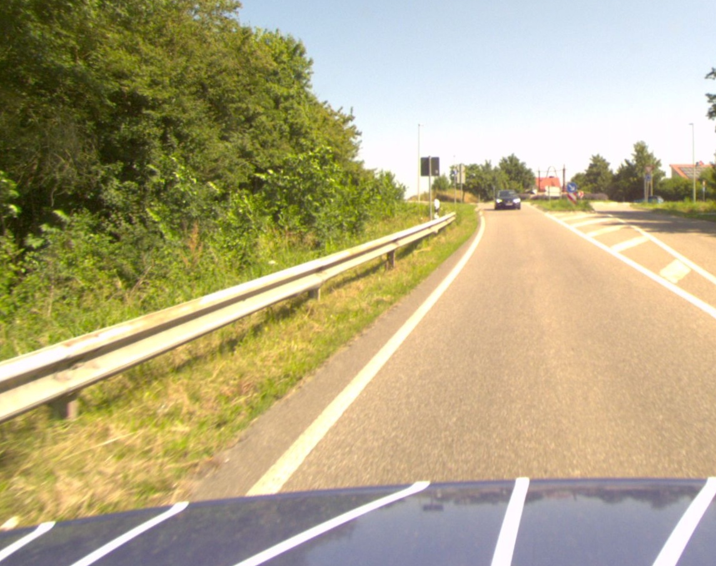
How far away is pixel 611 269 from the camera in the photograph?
33.6ft

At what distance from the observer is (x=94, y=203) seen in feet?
54.9

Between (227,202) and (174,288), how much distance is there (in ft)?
26.9

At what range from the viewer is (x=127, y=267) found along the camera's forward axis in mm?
12812

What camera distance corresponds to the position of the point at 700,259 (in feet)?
35.4

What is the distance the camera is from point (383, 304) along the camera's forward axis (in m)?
8.33

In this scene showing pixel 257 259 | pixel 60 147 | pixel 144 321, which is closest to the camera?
pixel 144 321

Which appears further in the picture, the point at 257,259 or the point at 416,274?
the point at 257,259

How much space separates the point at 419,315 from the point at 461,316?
0.60m

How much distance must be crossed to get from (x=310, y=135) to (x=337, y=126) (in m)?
5.23

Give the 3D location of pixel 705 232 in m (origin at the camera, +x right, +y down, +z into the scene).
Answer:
(11.07, -1.43, 16.17)

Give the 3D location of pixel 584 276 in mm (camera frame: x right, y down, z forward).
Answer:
(4080, -44, 9764)

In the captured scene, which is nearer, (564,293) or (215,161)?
(564,293)

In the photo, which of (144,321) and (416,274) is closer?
(144,321)

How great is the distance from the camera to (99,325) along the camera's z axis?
28.6 ft

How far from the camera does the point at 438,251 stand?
14952 mm

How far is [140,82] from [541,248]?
35.3ft

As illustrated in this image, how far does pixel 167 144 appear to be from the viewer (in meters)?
18.0

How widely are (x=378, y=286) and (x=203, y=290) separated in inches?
119

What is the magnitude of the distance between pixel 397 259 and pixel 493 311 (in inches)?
233

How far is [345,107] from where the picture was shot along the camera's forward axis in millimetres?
30495

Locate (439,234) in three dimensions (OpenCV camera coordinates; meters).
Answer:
(2.71, -1.54, 18.61)

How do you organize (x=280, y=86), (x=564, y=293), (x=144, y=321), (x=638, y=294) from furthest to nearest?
1. (x=280, y=86)
2. (x=144, y=321)
3. (x=564, y=293)
4. (x=638, y=294)
